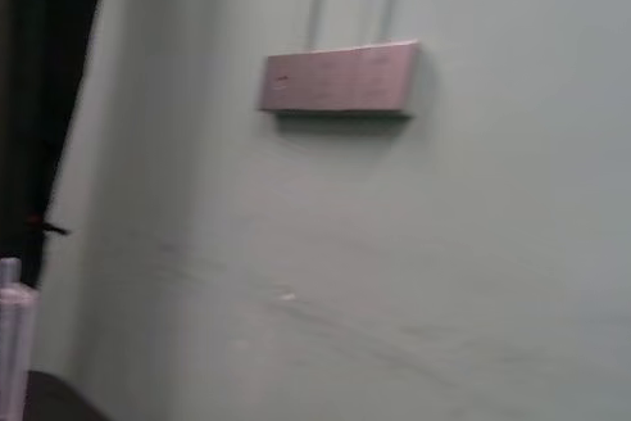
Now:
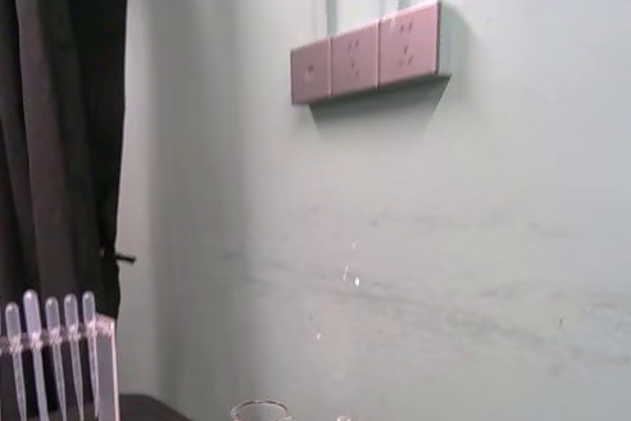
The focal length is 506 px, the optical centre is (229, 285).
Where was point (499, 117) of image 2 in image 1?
[452, 165]
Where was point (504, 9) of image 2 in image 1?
[474, 65]
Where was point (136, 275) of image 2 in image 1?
[66, 249]
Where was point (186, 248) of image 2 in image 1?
[124, 232]
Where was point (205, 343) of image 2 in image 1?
[126, 332]
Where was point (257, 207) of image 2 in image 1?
[204, 204]
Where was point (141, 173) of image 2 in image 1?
[91, 146]
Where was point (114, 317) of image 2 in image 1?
[34, 288]
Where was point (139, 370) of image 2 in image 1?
[51, 348]
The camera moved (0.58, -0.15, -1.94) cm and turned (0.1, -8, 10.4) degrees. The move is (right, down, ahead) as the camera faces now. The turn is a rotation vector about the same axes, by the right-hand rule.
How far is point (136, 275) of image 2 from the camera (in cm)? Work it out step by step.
In image 1: (66, 249)
Lens distortion: small
Without the rotation = (66, 249) rotated by (-0.1, 8, -10.4) degrees = (137, 274)
Parallax in x = 137 - 136 = 1 px, too small to triangulate
Depth ≈ 145.2 cm
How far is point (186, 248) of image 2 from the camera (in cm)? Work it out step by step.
In image 1: (124, 232)
Lens distortion: small
Without the rotation = (124, 232) rotated by (-0.1, 8, -10.4) degrees = (188, 247)
Parallax in x = 188 - 186 = 2 px, too small to triangulate
Depth ≈ 122.4 cm
